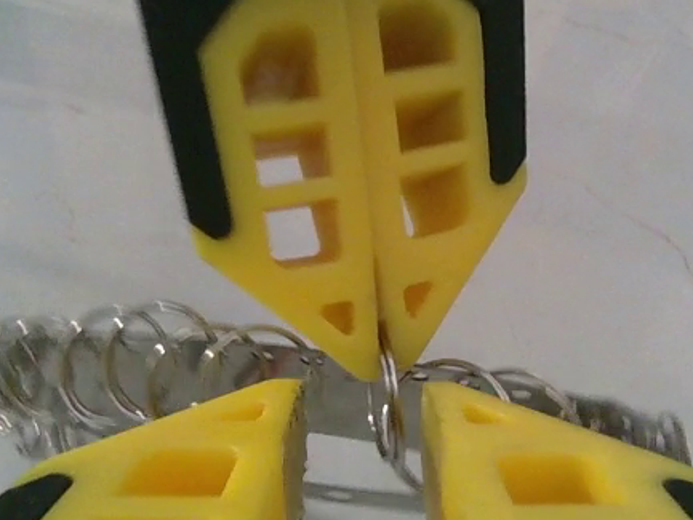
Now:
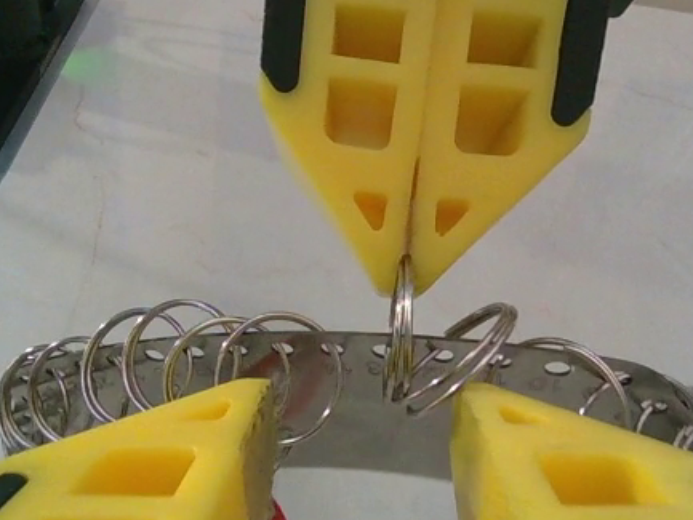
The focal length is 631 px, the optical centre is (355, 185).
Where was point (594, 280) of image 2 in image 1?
[509, 232]
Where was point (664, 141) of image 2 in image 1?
[595, 75]
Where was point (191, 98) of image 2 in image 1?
[69, 45]
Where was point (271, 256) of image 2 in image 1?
[150, 224]
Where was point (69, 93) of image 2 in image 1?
out of view
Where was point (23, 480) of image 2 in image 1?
on the gripper
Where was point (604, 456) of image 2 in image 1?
on the gripper
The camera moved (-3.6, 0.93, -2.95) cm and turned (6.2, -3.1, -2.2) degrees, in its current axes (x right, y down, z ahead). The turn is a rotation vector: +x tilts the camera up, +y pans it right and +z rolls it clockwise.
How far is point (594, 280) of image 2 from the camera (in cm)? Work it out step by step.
Match in image 1: (509, 232)
Lens distortion: small
With the camera's turn undone = (509, 232) rotated by (-6.2, 3.1, 2.2) degrees = (545, 309)
Disparity in x = 545 − 594 = -49 px
Pixels from centre = 545 − 355 = 190 px
Depth = (focal length × move right − pixels from centre × move ahead) / disparity = (631 × (-3.6) − 190 × (-2.95)) / (-49) = (-2271.6 − (-560.5)) / (-49) = -1711.1 / (-49) = 34.9 cm
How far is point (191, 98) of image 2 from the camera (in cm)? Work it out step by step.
Match in image 1: (69, 45)
Lens distortion: small
With the camera's turn undone = (69, 45) rotated by (-6.2, 3.1, 2.2) degrees = (118, 108)
Disparity in x = 118 − 191 = -73 px
Pixels from centre = 118 − 355 = -237 px
Depth = (focal length × move right − pixels from centre × move ahead) / disparity = (631 × (-3.6) − (-237) × (-2.95)) / (-73) = (-2271.6 − 699.15) / (-73) = -2970.75 / (-73) = 40.7 cm
